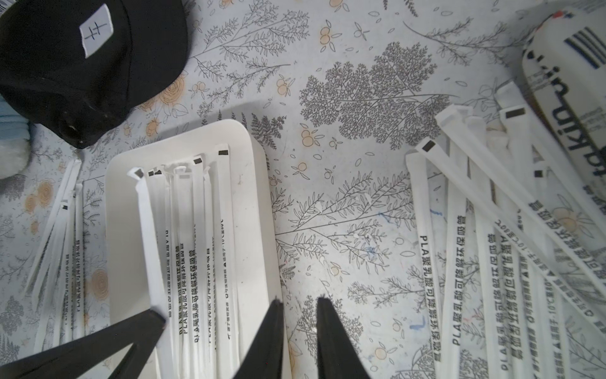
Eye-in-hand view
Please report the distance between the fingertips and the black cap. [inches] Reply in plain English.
Estimated at 13 in.
